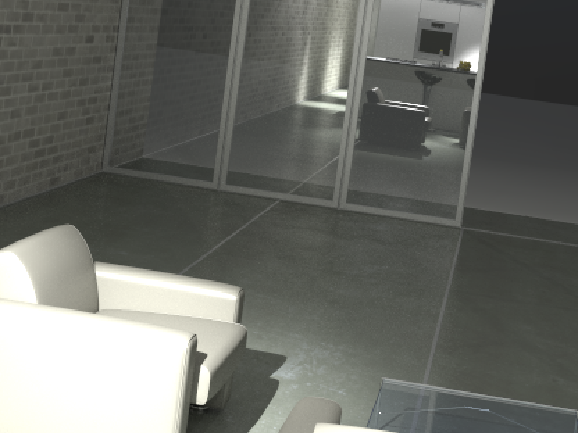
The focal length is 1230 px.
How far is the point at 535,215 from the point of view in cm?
1191

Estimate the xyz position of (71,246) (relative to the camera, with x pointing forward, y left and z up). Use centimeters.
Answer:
(508, 88, -12)

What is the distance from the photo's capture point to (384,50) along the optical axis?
10552 mm

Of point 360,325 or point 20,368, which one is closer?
point 20,368

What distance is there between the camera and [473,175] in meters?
14.4

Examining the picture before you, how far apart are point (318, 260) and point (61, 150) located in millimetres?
2646

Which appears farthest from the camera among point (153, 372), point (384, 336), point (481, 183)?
point (481, 183)

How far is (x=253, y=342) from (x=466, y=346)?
4.06 feet

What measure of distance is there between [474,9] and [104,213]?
141 inches

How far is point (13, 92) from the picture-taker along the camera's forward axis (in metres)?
8.88

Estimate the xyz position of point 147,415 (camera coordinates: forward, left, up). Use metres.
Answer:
(4.47, 0.49, -0.70)

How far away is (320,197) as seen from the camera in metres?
10.8

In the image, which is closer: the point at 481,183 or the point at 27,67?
the point at 27,67

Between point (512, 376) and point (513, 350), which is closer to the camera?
point (512, 376)

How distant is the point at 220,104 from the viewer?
35.7ft

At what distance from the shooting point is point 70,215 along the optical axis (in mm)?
9052

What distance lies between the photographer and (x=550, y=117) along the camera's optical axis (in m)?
26.0

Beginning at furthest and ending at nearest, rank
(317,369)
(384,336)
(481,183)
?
(481,183) → (384,336) → (317,369)

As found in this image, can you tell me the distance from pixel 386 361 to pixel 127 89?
5.36 metres

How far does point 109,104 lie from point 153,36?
73 cm

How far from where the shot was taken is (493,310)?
779 cm

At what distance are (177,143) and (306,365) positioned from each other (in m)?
5.17

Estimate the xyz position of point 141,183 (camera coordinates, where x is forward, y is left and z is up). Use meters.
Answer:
(10.81, 1.28, 0.29)
